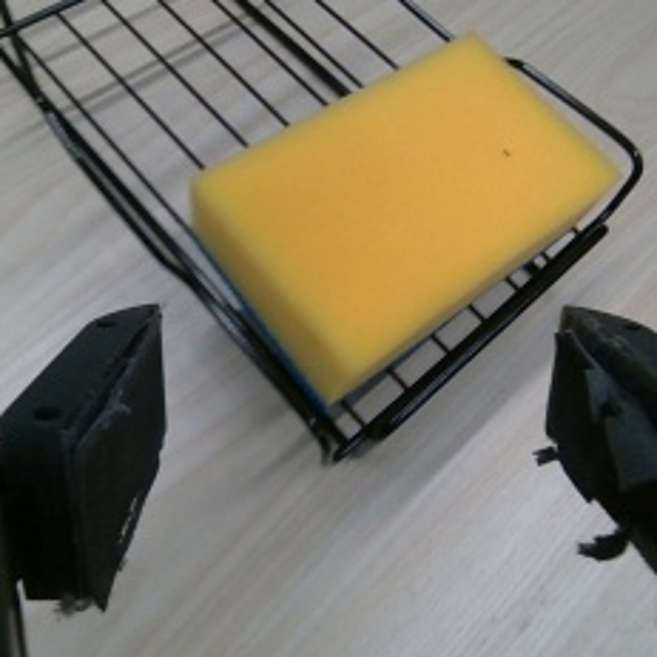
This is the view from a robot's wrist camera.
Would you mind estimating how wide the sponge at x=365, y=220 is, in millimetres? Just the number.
69
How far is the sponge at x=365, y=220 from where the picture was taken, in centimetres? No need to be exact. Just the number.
17
